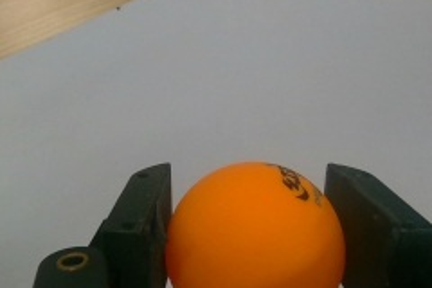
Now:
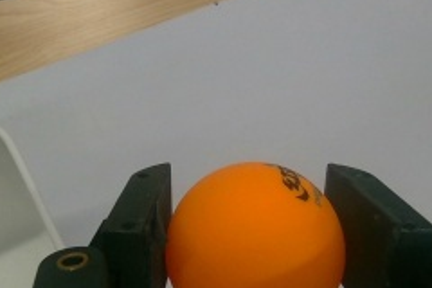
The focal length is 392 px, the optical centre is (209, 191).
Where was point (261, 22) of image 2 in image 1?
[168, 25]
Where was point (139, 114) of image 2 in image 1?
[33, 139]
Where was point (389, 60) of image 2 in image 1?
[307, 54]
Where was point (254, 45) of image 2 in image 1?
[161, 51]
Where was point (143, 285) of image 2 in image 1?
on the gripper
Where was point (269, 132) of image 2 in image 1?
[177, 145]
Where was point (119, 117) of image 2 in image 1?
[10, 145]
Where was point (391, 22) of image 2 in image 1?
[308, 13]
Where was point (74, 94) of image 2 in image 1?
out of view
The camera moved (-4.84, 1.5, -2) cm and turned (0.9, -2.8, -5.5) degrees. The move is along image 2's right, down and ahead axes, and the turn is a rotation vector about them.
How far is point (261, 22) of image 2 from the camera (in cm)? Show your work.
In image 1: (168, 25)
Lens distortion: small
Corrected for the turn = (168, 25) rotated by (-0.9, 2.8, 5.5) degrees = (203, 30)
Disparity in x = 203 - 261 = -58 px
Pixels from centre = 203 - 209 = -6 px
Depth = (focal length · move right - pixels from centre · move ahead) / disparity = (392 · (-4.84) - (-6) · (-2)) / (-58) = (-1897.28 - 12) / (-58) = -1909.28 / (-58) = 32.9 cm
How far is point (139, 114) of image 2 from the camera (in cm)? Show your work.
In image 1: (33, 139)
Lens distortion: small
Corrected for the turn = (33, 139) rotated by (-0.9, 2.8, 5.5) degrees = (61, 131)
Disparity in x = 61 - 139 = -78 px
Pixels from centre = 61 - 209 = -148 px
Depth = (focal length · move right - pixels from centre · move ahead) / disparity = (392 · (-4.84) - (-148) · (-2)) / (-78) = (-1897.28 - 296) / (-78) = -2193.28 / (-78) = 28.1 cm
